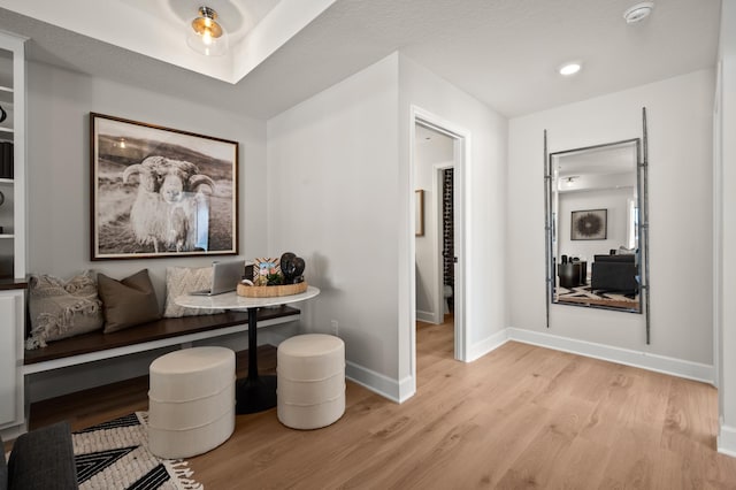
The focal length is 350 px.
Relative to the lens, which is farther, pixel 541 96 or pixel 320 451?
pixel 541 96

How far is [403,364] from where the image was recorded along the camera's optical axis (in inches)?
98.0

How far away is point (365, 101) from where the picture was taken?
267 cm

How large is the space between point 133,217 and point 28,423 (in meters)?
1.55

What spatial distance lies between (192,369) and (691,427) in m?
2.90

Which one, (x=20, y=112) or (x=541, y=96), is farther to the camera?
(x=541, y=96)

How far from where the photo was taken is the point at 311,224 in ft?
10.6

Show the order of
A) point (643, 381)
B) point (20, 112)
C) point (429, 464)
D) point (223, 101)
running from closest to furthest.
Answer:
point (429, 464) < point (20, 112) < point (643, 381) < point (223, 101)

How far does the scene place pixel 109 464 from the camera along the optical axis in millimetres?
1782

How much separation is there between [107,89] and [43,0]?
0.80 meters

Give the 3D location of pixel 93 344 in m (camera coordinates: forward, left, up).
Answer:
(2.26, 1.76, -0.64)

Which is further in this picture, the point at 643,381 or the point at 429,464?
the point at 643,381

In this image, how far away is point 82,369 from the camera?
2670 millimetres

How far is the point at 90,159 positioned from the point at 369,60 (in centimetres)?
229

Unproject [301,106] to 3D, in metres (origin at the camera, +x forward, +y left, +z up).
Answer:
(3.32, 0.63, 1.31)

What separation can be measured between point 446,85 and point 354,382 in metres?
2.55

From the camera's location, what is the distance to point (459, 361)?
126 inches

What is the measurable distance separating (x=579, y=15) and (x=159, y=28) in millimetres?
2766

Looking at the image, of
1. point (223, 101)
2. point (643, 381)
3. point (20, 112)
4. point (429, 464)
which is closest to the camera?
point (429, 464)

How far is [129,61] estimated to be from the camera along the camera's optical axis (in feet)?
8.31

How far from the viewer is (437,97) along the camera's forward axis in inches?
112

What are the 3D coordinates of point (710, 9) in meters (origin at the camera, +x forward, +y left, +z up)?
(2.03, -1.97, 1.36)

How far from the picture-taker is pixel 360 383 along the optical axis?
2729 mm
